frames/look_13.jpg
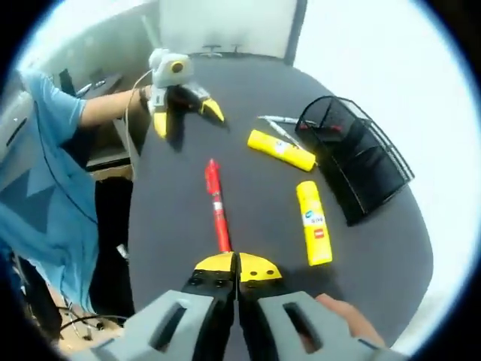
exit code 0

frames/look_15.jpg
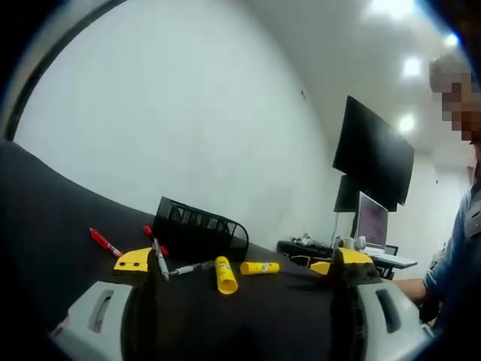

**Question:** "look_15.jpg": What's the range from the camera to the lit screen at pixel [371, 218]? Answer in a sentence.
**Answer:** Its depth is about 20.8 inches.

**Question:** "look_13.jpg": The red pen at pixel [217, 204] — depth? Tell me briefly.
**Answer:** 7.6 inches from the camera.

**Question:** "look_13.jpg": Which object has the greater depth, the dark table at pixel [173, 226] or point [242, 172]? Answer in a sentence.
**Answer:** I'd go with point [242, 172].

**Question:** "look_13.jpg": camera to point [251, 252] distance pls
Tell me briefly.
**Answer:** 6.7 inches.

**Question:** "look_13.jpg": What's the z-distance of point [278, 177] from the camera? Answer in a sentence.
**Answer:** It's 9.3 inches away.

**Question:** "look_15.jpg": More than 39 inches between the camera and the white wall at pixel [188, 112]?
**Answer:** No

